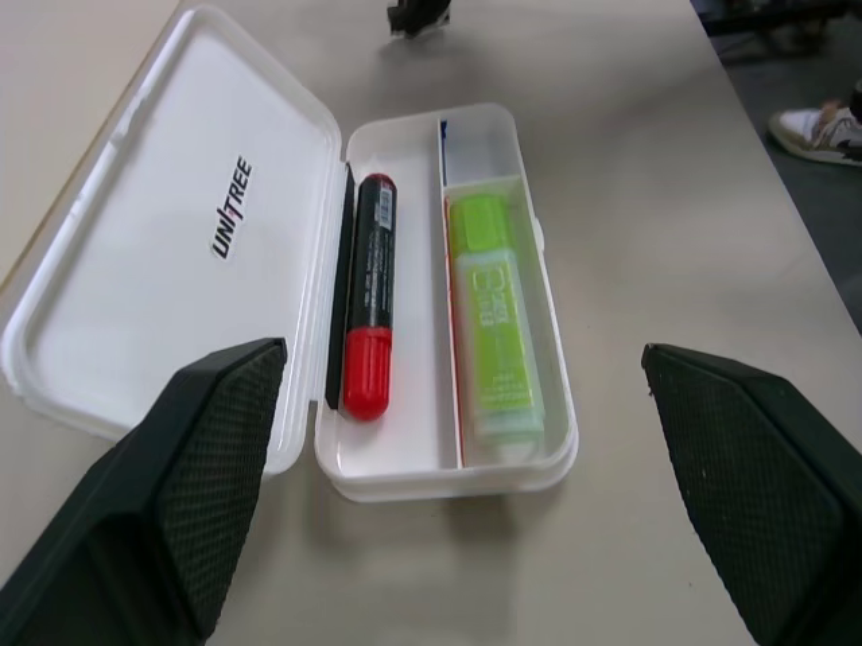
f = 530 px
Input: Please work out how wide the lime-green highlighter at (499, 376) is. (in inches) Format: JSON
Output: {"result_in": 1.0}
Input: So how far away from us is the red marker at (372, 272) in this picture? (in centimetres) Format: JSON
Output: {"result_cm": 20.8}
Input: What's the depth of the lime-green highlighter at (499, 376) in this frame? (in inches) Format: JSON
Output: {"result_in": 6.9}
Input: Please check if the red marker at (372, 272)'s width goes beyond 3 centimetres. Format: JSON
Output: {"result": false}
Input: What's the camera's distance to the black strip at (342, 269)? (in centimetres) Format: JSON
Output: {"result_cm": 22.0}
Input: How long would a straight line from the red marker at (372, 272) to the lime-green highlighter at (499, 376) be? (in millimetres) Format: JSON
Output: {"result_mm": 68}
